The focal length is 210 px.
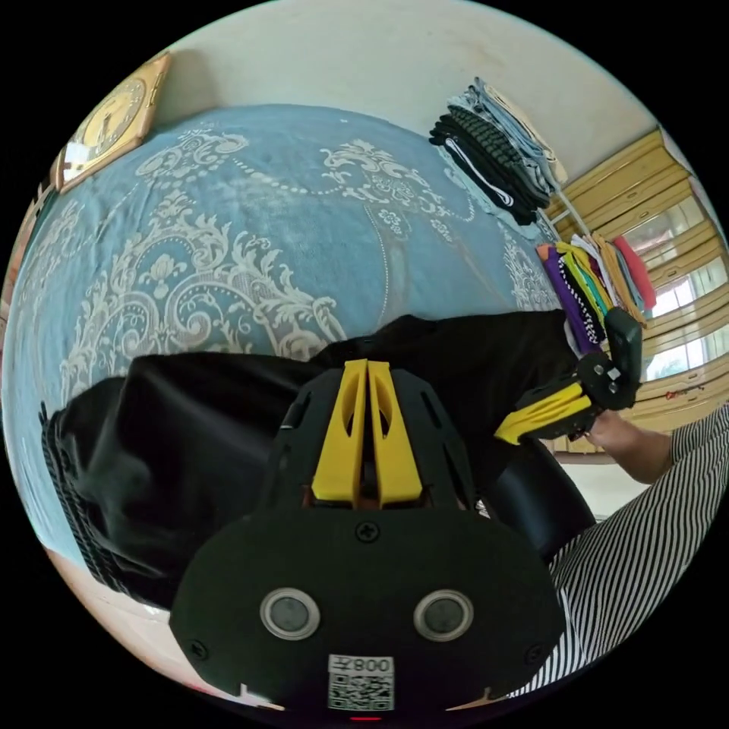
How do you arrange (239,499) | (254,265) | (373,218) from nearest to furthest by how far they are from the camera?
(239,499) → (254,265) → (373,218)

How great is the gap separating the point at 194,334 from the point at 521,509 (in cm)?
58.2

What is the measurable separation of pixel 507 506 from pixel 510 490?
0.034 meters

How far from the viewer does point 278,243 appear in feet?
0.797

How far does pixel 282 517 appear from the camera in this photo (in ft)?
0.161

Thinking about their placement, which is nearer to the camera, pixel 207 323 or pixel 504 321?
pixel 207 323

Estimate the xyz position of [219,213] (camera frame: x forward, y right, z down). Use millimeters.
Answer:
(215, -219, -234)

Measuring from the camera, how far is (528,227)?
598 millimetres

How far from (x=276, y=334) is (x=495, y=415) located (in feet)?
1.121

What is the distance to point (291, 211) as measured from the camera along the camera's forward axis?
10.20 inches

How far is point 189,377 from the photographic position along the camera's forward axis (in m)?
0.161

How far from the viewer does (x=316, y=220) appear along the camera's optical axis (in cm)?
27.2

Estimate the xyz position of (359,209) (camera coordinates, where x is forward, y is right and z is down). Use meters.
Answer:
(0.309, -0.014, -0.281)

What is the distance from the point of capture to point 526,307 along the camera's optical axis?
18.13 inches

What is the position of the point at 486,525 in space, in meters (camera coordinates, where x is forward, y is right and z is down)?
(0.046, 0.034, 0.044)

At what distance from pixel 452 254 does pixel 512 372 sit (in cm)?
25.9

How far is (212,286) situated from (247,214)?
0.436 ft

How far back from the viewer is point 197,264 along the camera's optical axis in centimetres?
19.6

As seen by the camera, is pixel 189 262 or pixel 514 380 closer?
pixel 189 262

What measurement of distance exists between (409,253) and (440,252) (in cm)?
8.0

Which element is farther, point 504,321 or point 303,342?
point 504,321

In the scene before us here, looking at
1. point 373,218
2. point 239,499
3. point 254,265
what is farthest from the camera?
point 373,218

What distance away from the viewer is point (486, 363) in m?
0.323
